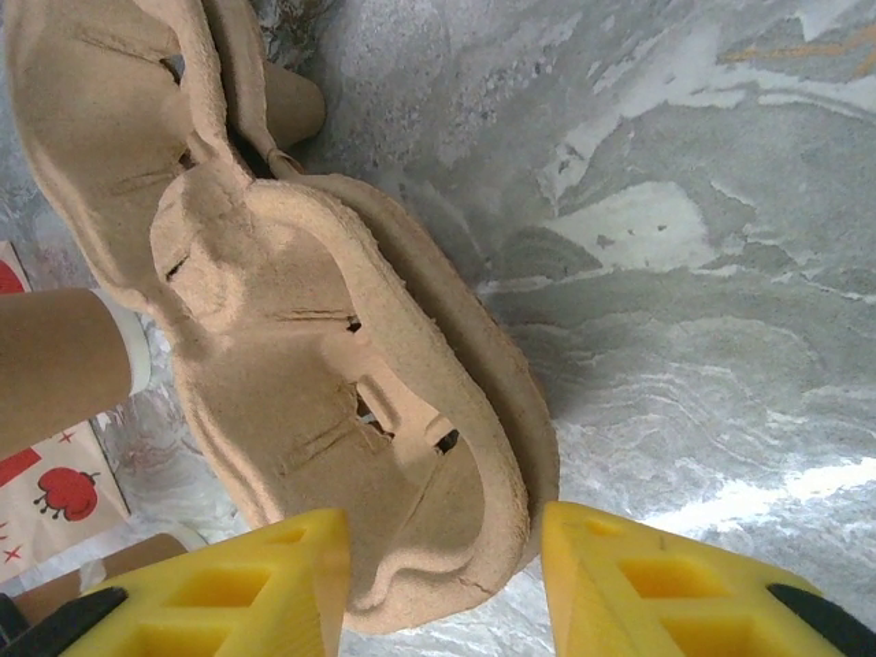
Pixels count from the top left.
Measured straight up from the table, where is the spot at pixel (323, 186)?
4.9cm
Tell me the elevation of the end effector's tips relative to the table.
6.0cm
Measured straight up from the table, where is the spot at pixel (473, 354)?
4.8cm
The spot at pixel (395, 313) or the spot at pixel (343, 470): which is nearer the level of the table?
the spot at pixel (343, 470)
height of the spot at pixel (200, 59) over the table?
5.3cm
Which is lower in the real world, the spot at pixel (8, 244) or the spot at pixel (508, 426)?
the spot at pixel (8, 244)
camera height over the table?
12.3cm
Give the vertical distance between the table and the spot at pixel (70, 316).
3.0cm
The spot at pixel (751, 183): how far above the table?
0.0cm
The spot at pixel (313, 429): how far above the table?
3.5cm
